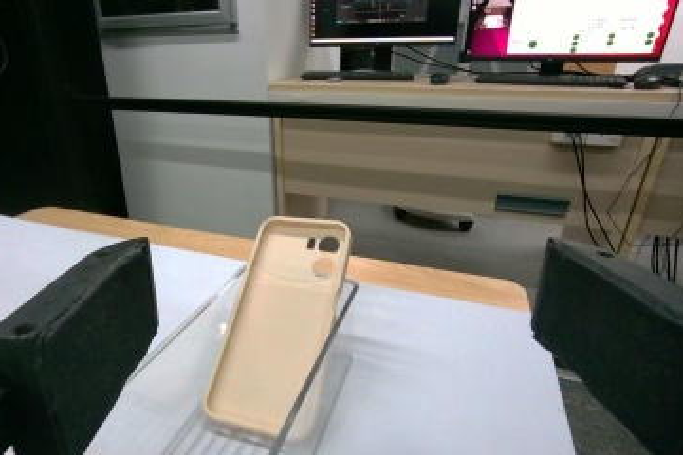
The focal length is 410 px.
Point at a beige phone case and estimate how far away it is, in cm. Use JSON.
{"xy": [283, 313], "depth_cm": 31.5}
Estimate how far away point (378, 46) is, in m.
1.672
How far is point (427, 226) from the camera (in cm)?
210.1
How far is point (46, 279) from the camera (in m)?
0.475
